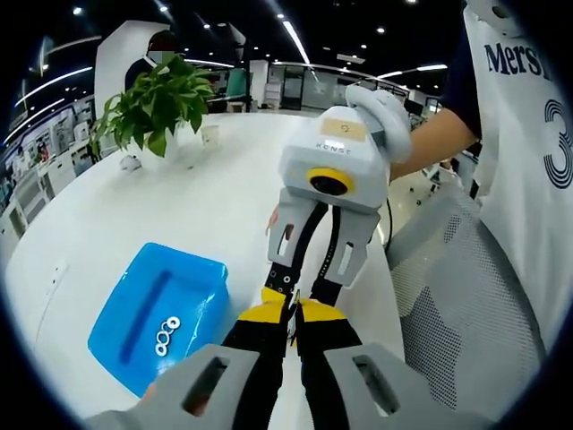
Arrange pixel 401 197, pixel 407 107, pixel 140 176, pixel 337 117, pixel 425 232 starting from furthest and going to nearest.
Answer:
pixel 407 107 > pixel 401 197 > pixel 140 176 > pixel 425 232 > pixel 337 117

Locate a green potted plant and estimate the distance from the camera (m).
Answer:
(151, 103), 0.278 m

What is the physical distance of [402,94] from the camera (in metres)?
4.451

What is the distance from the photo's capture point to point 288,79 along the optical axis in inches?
198.84

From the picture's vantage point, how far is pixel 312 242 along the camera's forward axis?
301 mm

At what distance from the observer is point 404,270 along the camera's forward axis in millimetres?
268

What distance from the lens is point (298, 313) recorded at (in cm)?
10.3

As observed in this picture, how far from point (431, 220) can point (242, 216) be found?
0.324m

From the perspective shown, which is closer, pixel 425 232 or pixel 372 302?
pixel 372 302

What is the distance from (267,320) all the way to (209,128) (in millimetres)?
671

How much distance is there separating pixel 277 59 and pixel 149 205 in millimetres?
6615

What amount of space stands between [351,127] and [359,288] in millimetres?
214

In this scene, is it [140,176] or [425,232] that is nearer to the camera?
[425,232]

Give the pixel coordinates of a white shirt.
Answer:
[519, 160]

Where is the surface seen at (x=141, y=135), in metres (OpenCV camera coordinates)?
(-0.368, -0.199, 0.329)

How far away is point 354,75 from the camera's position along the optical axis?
461.5 cm

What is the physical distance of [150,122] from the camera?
13.26 inches

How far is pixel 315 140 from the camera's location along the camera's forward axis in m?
0.095

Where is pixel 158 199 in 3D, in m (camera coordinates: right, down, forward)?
(-0.301, -0.038, 0.353)
